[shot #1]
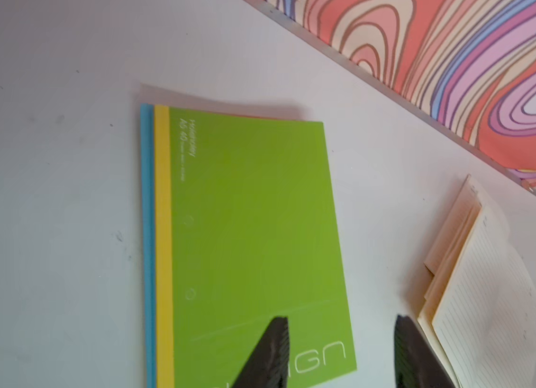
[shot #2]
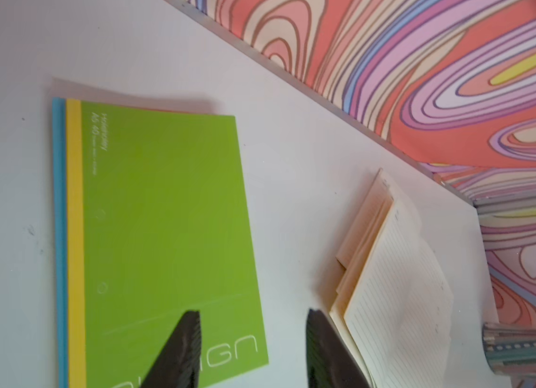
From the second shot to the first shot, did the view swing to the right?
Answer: No
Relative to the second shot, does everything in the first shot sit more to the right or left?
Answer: Right
